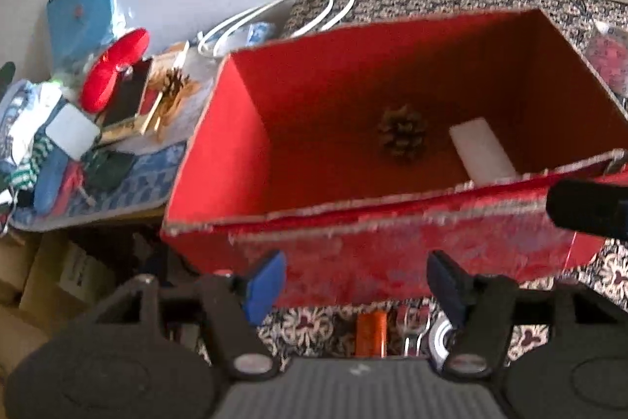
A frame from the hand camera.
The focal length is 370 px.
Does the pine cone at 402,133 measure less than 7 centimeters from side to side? yes
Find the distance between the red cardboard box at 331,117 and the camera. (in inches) 14.9 inches
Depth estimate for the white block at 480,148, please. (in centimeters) 33.3 centimeters
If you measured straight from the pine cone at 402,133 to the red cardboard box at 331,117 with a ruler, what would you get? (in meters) 0.082 meters
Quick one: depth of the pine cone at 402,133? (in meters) 0.338 meters
